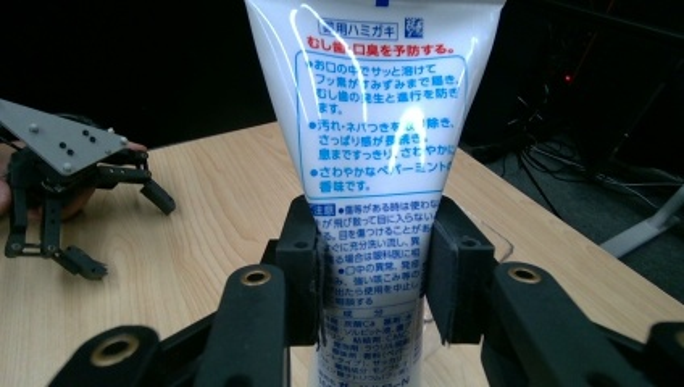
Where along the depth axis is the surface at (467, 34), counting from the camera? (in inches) 2.8 inches
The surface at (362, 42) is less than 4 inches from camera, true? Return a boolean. true
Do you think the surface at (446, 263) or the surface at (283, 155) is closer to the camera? the surface at (446, 263)
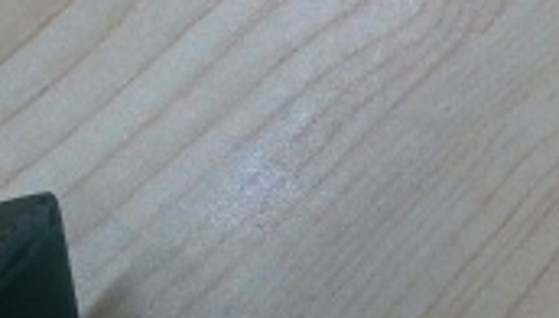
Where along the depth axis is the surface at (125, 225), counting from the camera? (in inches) 4.2 inches
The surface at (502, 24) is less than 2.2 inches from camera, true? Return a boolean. false
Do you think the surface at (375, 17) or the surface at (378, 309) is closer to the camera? the surface at (378, 309)
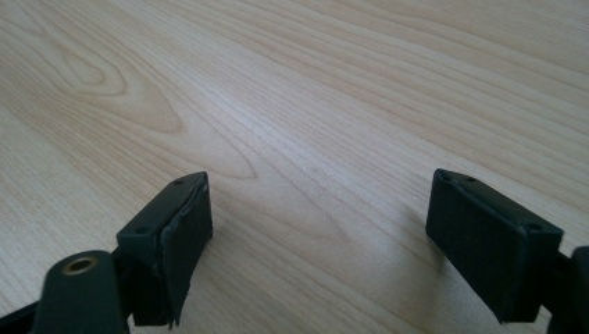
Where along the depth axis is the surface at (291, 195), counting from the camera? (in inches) 4.4 inches
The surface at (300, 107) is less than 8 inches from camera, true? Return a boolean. true
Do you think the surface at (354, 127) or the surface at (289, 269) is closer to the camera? the surface at (289, 269)
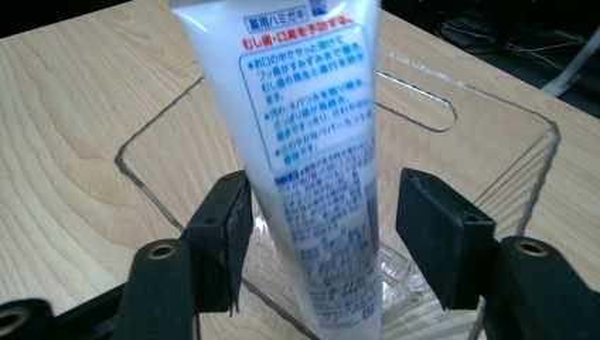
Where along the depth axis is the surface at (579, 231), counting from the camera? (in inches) 8.1 inches
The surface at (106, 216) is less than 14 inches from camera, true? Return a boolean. true
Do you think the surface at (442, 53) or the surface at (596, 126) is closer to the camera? the surface at (596, 126)
